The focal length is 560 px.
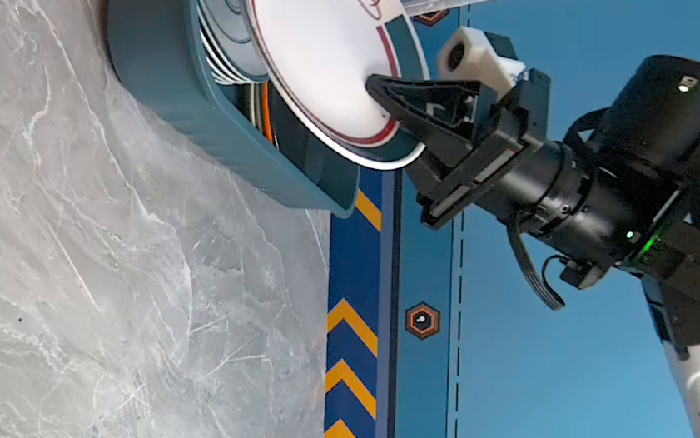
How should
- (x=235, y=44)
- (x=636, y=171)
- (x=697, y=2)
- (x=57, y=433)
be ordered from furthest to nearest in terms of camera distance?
(x=697, y=2) > (x=636, y=171) > (x=235, y=44) > (x=57, y=433)

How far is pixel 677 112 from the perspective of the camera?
449 mm

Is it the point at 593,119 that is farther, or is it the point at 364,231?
the point at 364,231

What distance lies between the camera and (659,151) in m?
0.450

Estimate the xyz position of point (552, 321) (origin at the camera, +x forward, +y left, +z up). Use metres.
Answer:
(0.798, -0.230, -0.123)

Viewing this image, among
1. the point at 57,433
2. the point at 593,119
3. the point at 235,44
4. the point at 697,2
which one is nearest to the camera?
the point at 57,433

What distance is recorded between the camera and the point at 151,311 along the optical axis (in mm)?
362

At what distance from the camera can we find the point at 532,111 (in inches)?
16.51

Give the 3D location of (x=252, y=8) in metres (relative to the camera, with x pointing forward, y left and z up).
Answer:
(0.364, 0.063, 0.121)

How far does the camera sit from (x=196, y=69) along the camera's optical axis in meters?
0.297

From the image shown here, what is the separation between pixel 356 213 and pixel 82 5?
588 mm

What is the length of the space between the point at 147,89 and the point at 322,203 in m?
0.219

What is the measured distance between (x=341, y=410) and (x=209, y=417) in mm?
424

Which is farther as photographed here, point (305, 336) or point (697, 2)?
point (697, 2)

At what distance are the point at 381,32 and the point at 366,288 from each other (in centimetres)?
44.3

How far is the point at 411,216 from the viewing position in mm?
847

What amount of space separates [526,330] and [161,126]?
57.2 cm

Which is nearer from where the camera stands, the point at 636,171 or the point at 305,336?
the point at 636,171

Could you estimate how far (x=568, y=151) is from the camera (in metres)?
0.449

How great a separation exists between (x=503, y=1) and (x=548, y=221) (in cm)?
47.5

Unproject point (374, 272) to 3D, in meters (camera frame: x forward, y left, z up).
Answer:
(0.850, -0.026, -0.073)

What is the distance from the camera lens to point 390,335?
0.836 metres

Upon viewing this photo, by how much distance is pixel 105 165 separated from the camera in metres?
0.319
